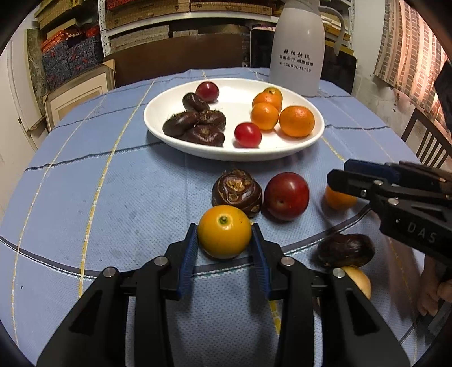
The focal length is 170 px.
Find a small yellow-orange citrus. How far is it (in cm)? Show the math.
Position in the image: (225, 236)
Opposite edges: (197, 232), (251, 232)
Apparent size = 251 − 197 = 54 px
Actual size ≈ 3.4 cm
Depth = focal length × actual size ÷ apparent size = 170 × 3.4 ÷ 54 = 10.7 cm
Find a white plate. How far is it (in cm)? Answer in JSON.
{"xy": [197, 149], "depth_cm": 14.8}
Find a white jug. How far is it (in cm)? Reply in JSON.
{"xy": [298, 48], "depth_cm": 27.3}
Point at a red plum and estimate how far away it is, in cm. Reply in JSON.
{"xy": [287, 195], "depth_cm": 12.6}
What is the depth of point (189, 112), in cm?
18.4
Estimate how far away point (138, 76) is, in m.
0.829
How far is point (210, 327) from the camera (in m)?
0.088
